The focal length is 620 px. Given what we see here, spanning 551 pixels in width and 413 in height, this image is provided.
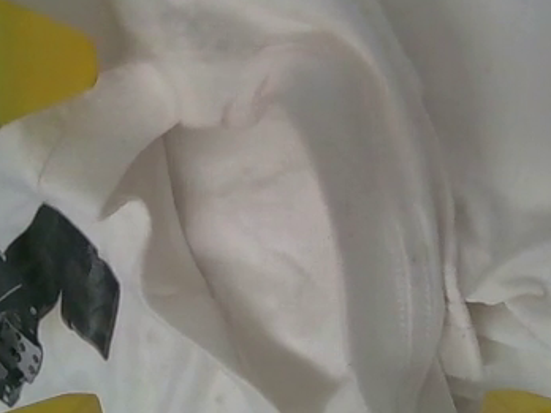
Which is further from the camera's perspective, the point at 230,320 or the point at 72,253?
the point at 72,253

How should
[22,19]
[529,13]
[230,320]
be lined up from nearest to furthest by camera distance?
[22,19] < [529,13] < [230,320]

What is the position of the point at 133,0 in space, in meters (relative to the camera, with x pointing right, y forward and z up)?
(-0.043, 0.188, 0.063)

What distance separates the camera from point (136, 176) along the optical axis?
200 mm

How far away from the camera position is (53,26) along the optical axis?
163 millimetres

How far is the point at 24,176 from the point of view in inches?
7.45

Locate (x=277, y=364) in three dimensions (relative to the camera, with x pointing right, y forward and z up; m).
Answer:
(0.001, 0.192, -0.049)

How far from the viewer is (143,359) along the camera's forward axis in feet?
0.780

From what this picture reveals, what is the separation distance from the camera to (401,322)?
6.44 inches

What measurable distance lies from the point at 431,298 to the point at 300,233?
0.143ft

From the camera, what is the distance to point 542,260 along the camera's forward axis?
0.507 ft

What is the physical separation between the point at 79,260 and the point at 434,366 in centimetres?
15.3

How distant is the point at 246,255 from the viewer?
0.203 meters

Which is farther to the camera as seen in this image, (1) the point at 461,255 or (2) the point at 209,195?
(2) the point at 209,195

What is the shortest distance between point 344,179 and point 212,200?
0.062 meters

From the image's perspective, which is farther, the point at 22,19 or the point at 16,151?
the point at 16,151

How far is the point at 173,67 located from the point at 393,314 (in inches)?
3.76

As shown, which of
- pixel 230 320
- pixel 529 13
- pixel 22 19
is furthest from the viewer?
pixel 230 320

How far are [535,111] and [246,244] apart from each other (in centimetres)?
9.6

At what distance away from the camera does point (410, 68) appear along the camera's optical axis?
0.178 m

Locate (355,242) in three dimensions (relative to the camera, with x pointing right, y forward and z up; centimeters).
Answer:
(2.1, 16.0, -0.9)

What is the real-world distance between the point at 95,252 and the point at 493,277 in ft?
0.514

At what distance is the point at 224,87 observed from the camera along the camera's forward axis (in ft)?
0.585
